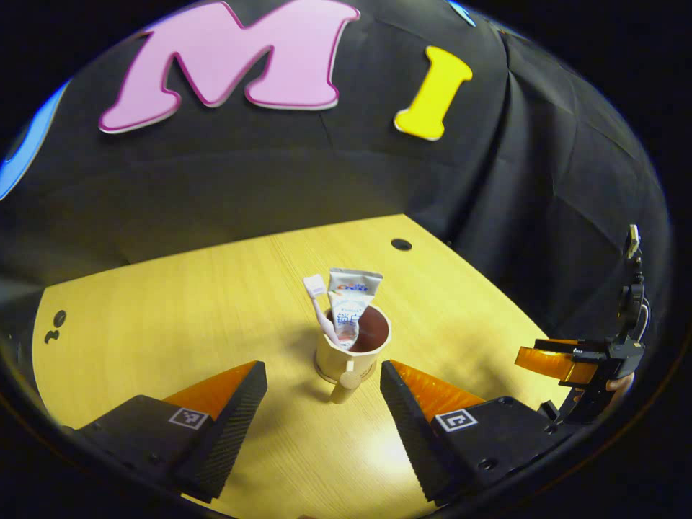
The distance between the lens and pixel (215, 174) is 31.7 centimetres.
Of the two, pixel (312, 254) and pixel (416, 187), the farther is pixel (416, 187).
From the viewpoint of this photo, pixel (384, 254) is 50.9 centimetres away.
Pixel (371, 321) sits 25.2 centimetres from the camera.
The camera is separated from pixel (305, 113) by 31.1 centimetres.
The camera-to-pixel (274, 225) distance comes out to 47.6 centimetres.
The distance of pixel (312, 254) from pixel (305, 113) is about 30.9 centimetres.
